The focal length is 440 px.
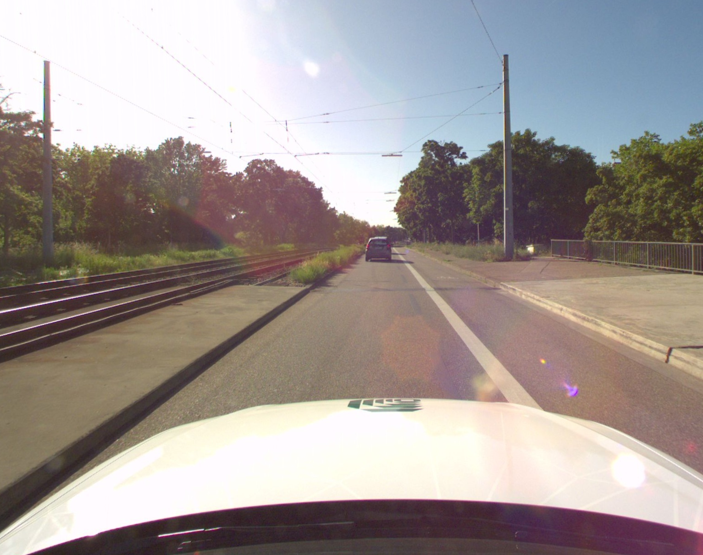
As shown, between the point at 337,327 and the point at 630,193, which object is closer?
the point at 337,327

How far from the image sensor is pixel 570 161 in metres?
33.7

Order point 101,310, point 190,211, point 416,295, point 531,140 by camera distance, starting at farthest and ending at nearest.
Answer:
point 190,211 → point 531,140 → point 416,295 → point 101,310

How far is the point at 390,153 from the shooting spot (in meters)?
33.9

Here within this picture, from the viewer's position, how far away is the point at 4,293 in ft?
36.7

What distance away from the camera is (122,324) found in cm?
724

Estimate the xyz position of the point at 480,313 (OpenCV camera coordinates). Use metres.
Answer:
(2.55, 0.68, 8.71)

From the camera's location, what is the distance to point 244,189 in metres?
66.1

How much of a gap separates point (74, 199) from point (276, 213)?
26732 mm

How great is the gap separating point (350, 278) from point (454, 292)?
16.3ft

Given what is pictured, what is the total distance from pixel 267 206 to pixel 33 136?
48.6 meters

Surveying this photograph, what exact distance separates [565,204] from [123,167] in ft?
129

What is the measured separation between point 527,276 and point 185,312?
420 inches

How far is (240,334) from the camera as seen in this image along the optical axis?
22.6ft

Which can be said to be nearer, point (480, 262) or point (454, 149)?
point (480, 262)

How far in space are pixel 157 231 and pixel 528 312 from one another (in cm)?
4974

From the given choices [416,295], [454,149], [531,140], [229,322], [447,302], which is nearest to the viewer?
[229,322]

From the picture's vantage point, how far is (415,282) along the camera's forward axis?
47.2ft

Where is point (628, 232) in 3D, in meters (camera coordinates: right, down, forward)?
(11.80, -1.88, 18.09)

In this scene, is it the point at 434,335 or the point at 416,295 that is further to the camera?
the point at 416,295

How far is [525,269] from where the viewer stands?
56.3 ft

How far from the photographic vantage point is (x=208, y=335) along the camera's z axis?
256 inches

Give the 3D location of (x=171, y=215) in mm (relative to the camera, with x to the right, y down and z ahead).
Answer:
(-20174, -7014, 50940)
